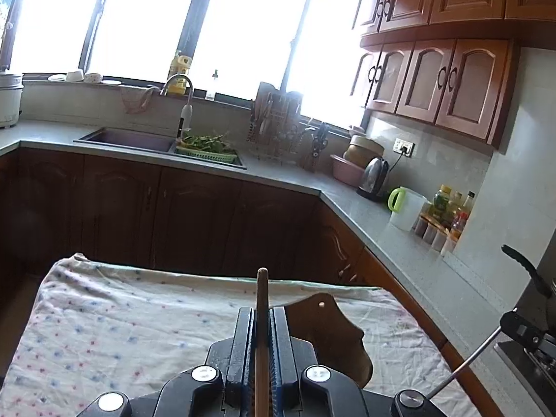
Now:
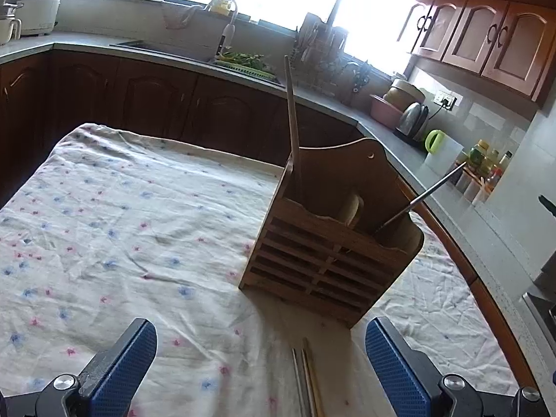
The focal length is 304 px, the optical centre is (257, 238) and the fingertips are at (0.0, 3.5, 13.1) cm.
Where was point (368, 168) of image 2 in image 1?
[320, 314]
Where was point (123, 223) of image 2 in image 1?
[120, 373]
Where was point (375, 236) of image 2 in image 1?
[338, 363]
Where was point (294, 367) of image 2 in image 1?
out of view
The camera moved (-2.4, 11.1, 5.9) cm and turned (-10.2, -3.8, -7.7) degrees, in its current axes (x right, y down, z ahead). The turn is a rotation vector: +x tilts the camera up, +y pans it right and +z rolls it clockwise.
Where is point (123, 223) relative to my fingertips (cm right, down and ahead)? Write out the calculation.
In image 1: (120, 373)
Lens distortion: too large to triangulate
Depth ≈ 33.2 cm
Right of the camera ≈ -15.7 cm
Down from the camera ≈ -1.8 cm
From the fingertips = (right, down, depth) − fingertips = (-15.7, -1.8, 33.2) − (0.0, 3.5, 13.1) = (-15.7, -5.3, 20.1) cm
Between the fingers? no
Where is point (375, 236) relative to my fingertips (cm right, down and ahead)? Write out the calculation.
In image 1: (338, 363)
Lens distortion: too large to triangulate
Depth ≈ 31.7 cm
Right of the camera ≈ 12.9 cm
Down from the camera ≈ -0.2 cm
From the fingertips = (right, down, depth) − fingertips = (12.9, -0.2, 31.7) − (0.0, 3.5, 13.1) = (12.9, -3.7, 18.6) cm
Between the fingers? no
